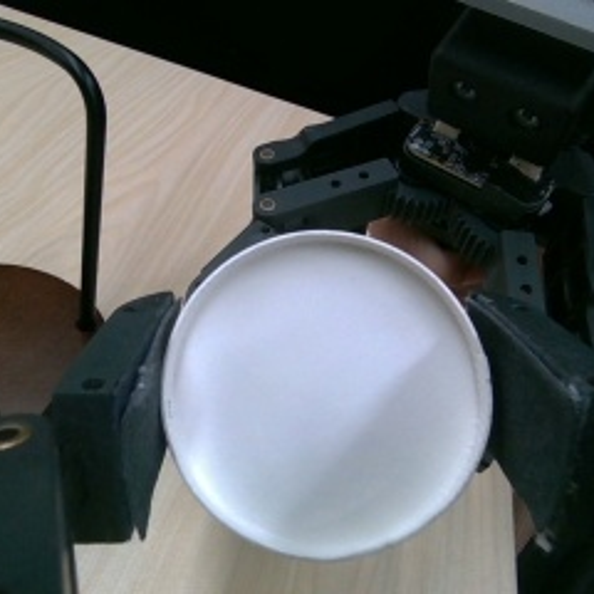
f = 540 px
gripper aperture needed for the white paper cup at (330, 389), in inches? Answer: Maybe 2.0 inches.
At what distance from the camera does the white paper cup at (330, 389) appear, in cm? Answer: 8.7 centimetres from the camera.
